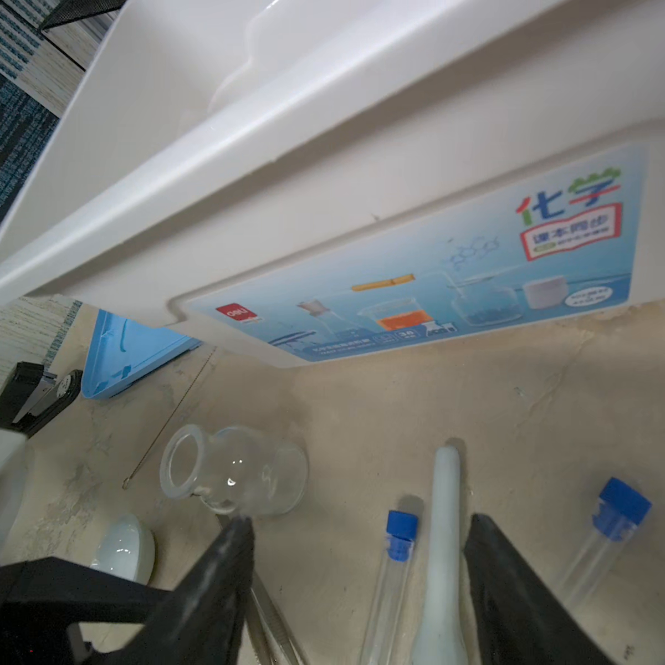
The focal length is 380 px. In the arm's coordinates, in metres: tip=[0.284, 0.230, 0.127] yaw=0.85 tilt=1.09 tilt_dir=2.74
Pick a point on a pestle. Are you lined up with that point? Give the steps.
Pestle: pixel (444, 535)
Going straight down, the gripper lands at: (480, 549)
Gap right in the picture ~ -0.016 m
Gap up in the picture ~ 0.006 m
Picture right, in the arm's axes = (cos(yaw), sin(yaw)) = (cos(0.85), sin(0.85)) = (0.660, 0.751)
Picture up, in the arm's axes = (-sin(yaw), cos(yaw)) = (-0.751, 0.660)
Move = gap right * picture right + gap up * picture up = -0.016 * (0.660, 0.751) + 0.006 * (-0.751, 0.660) = (-0.015, -0.008) m
Goal = tip + move = (0.284, 0.230) + (-0.015, -0.008) = (0.269, 0.222) m
Length of the move = sqrt((-0.015)**2 + (-0.008)**2) = 0.017 m
Lined up (within 0.02 m)? 0.017 < 0.02, so yes
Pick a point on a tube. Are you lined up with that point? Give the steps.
Tube: pixel (390, 575)
Going straight down, the gripper lands at: (480, 549)
Gap right in the picture ~ -0.049 m
Gap up in the picture ~ -0.010 m
Picture right, in the arm's axes = (cos(yaw), sin(yaw)) = (cos(0.85), sin(0.85)) = (0.660, 0.751)
Picture up, in the arm's axes = (-sin(yaw), cos(yaw)) = (-0.751, 0.660)
Move = gap right * picture right + gap up * picture up = -0.049 * (0.660, 0.751) + (-0.010) * (-0.751, 0.660) = (-0.025, -0.043) m
Goal = tip + move = (0.284, 0.230) + (-0.025, -0.043) = (0.259, 0.187) m
Length of the move = sqrt((-0.025)**2 + (-0.043)**2) = 0.050 m
Lined up (within 0.02 m)? 0.050 >= 0.02, so no
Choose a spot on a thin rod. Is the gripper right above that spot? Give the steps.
Thin rod: pixel (175, 410)
Going straight down, the gripper lands at: (480, 549)
Gap right in the picture ~ -0.259 m
Gap up in the picture ~ 0.111 m
Picture right, in the arm's axes = (cos(yaw), sin(yaw)) = (cos(0.85), sin(0.85)) = (0.660, 0.751)
Picture up, in the arm's axes = (-sin(yaw), cos(yaw)) = (-0.751, 0.660)
Move = gap right * picture right + gap up * picture up = -0.259 * (0.660, 0.751) + 0.111 * (-0.751, 0.660) = (-0.254, -0.121) m
Goal = tip + move = (0.284, 0.230) + (-0.254, -0.121) = (0.030, 0.109) m
Length of the move = sqrt((-0.254)**2 + (-0.121)**2) = 0.281 m
Lined up (within 0.02 m)? 0.281 >= 0.02, so no
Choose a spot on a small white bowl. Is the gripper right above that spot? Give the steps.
Small white bowl: pixel (126, 553)
Going straight down, the gripper lands at: (480, 549)
Gap right in the picture ~ -0.269 m
Gap up in the picture ~ 0.003 m
Picture right, in the arm's axes = (cos(yaw), sin(yaw)) = (cos(0.85), sin(0.85)) = (0.660, 0.751)
Picture up, in the arm's axes = (-sin(yaw), cos(yaw)) = (-0.751, 0.660)
Move = gap right * picture right + gap up * picture up = -0.269 * (0.660, 0.751) + 0.003 * (-0.751, 0.660) = (-0.180, -0.200) m
Goal = tip + move = (0.284, 0.230) + (-0.180, -0.200) = (0.104, 0.030) m
Length of the move = sqrt((-0.180)**2 + (-0.200)**2) = 0.269 m
Lined up (within 0.02 m)? 0.269 >= 0.02, so no
